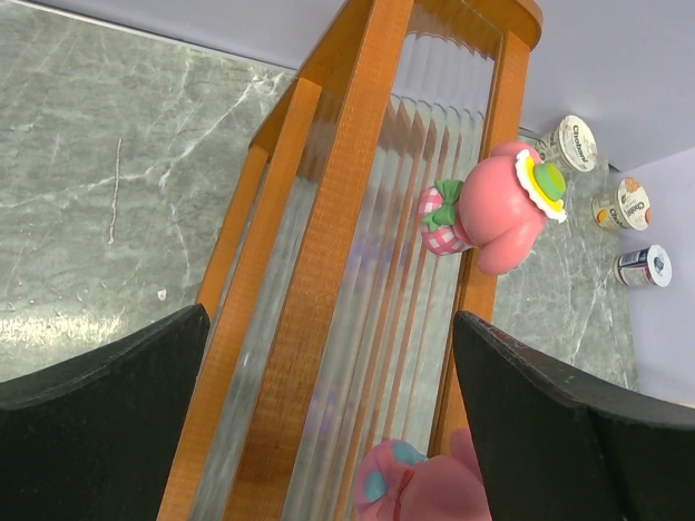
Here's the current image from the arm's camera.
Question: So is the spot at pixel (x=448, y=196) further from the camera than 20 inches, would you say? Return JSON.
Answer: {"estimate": false}

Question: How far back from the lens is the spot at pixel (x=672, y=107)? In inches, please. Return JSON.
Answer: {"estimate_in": 25.6}

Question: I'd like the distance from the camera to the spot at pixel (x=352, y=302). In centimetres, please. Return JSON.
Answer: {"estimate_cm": 19.4}

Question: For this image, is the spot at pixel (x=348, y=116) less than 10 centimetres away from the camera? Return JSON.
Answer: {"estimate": false}

